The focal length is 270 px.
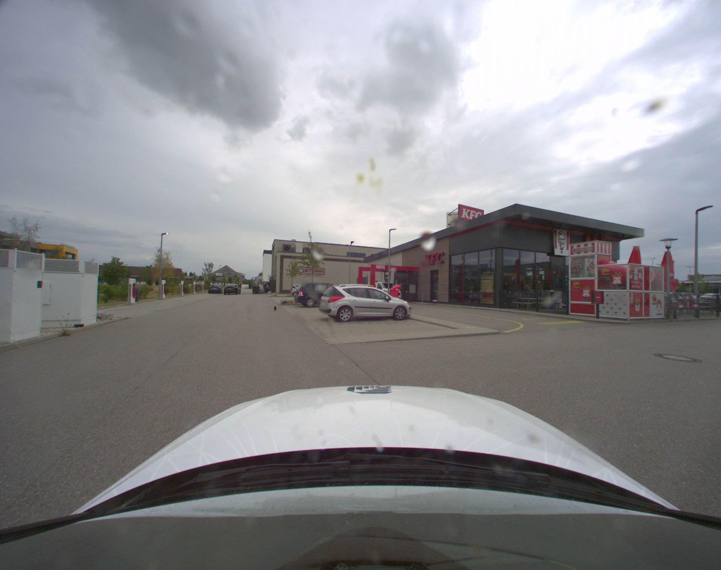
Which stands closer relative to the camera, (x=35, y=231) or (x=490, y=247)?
(x=490, y=247)

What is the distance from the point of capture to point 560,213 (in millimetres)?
18122

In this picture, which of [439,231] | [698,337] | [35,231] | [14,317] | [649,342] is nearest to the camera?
[14,317]

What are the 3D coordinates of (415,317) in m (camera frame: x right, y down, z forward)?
(2.30, 1.54, 12.42)

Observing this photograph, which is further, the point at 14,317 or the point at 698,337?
the point at 698,337

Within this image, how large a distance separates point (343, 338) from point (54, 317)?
9827mm

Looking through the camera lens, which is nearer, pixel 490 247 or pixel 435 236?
pixel 490 247

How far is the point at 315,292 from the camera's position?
1786 centimetres

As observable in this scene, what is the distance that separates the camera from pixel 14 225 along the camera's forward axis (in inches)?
1412

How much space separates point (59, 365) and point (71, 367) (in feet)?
1.52

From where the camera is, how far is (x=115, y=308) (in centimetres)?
1655

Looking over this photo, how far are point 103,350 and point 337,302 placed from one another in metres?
6.74

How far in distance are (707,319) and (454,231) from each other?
14.5 metres

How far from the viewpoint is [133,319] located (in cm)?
1200

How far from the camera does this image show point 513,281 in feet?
81.4

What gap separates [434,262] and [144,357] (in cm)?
2191

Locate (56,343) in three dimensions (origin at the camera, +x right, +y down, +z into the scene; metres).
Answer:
(-8.06, 1.54, 7.04)

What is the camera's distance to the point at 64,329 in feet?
27.0

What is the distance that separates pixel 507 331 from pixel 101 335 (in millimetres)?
12721

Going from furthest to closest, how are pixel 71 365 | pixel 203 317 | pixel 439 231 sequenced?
pixel 439 231, pixel 203 317, pixel 71 365

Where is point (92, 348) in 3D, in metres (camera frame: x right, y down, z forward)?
(-6.50, 1.52, 6.43)

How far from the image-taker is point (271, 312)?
14.5m

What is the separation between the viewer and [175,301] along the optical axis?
2488 centimetres
